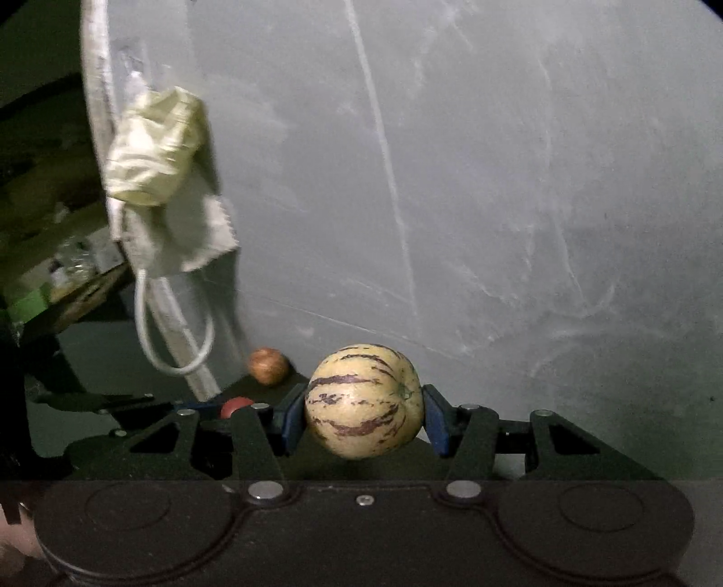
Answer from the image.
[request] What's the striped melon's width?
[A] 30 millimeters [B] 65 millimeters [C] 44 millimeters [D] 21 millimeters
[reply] [C] 44 millimeters
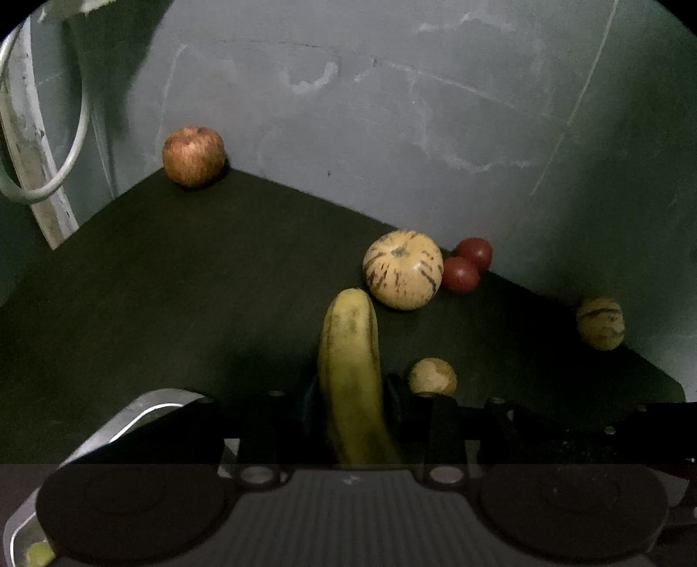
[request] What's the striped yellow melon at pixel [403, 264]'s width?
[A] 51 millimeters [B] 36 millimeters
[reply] [A] 51 millimeters
